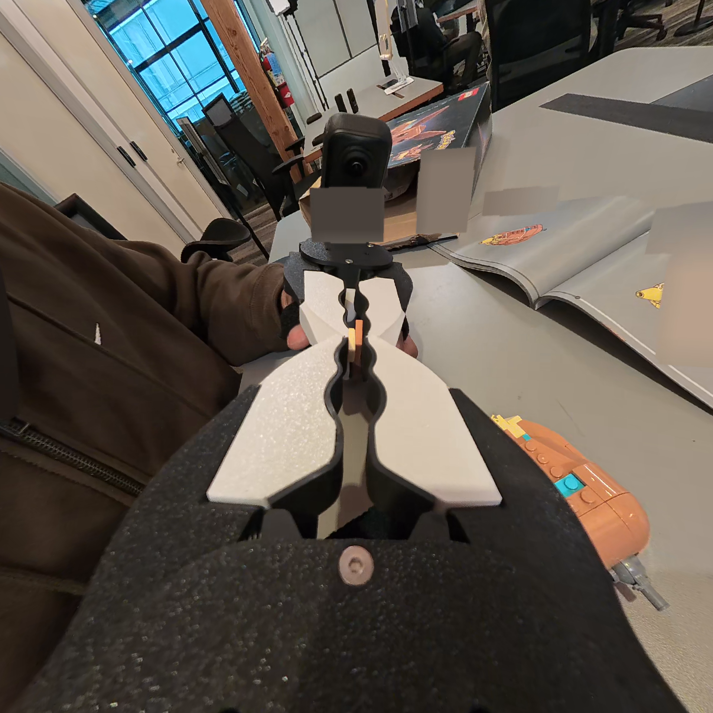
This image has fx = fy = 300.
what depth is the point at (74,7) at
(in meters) 2.60 m
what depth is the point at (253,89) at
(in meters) 2.24 m
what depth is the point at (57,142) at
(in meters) 2.05 m
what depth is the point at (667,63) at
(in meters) 0.46 m
